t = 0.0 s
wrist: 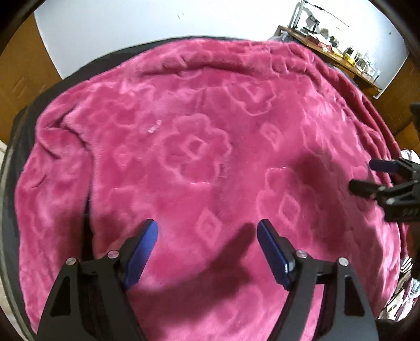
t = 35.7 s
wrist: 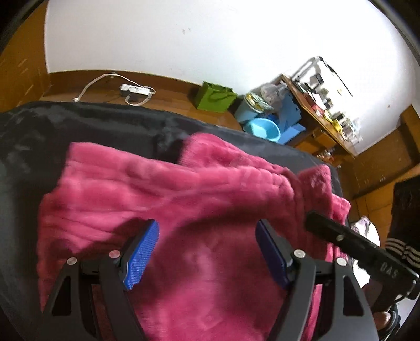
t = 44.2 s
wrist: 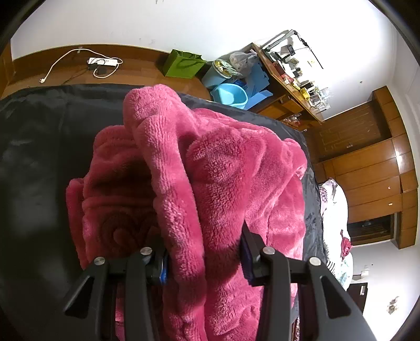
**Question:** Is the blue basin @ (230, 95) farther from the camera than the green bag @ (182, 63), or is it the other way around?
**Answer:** Looks like the blue basin.

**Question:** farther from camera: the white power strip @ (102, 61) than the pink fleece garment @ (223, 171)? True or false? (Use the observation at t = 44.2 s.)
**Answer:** true

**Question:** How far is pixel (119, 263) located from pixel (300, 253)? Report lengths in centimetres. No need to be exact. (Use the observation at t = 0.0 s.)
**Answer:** Around 10 cm.

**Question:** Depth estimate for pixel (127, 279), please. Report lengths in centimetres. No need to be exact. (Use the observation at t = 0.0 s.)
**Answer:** About 6 cm from the camera.

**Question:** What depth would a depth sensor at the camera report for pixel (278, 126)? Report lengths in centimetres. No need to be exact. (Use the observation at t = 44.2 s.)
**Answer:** The camera is 50 cm from pixel (278, 126).

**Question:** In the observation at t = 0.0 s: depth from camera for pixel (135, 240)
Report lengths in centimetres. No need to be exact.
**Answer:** 9 cm.

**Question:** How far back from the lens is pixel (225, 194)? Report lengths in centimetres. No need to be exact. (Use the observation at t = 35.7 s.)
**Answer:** It's about 16 cm away.

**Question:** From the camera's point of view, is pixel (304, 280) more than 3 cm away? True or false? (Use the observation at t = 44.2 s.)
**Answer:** true

